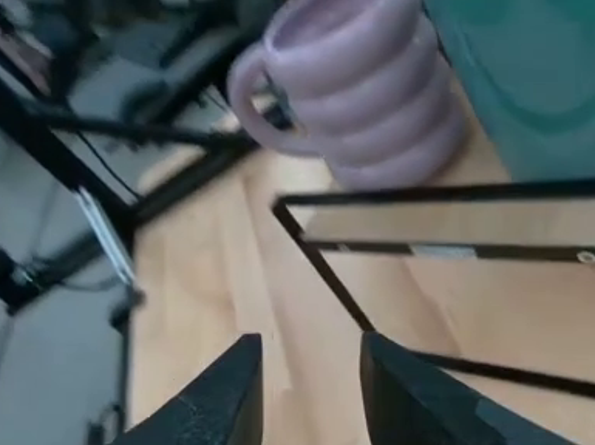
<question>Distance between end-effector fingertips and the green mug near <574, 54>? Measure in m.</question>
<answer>0.156 metres</answer>
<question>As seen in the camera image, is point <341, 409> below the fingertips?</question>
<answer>yes</answer>
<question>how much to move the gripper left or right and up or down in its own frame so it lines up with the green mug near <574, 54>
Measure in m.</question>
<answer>0.101 metres right and 0.064 metres up</answer>
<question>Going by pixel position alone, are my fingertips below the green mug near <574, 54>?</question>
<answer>yes</answer>
